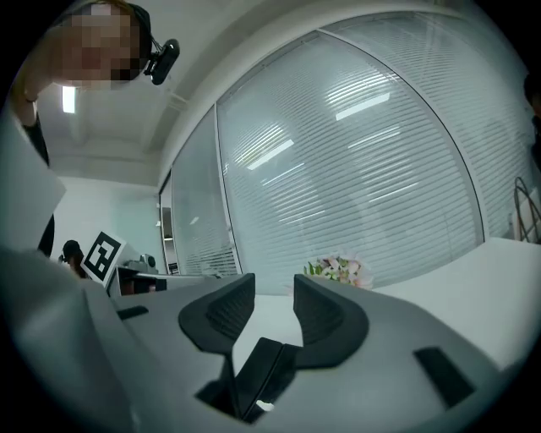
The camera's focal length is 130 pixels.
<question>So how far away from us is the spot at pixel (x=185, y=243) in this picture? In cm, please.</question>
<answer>104.8cm</answer>
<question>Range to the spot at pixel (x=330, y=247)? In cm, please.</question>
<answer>43.8cm</answer>
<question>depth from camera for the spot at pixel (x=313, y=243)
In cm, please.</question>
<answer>47.3cm</answer>
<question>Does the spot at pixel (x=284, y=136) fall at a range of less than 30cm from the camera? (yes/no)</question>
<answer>No</answer>
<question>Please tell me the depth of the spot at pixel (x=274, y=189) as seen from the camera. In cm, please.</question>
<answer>57.1cm</answer>
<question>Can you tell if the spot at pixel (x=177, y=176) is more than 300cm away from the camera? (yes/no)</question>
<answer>No</answer>
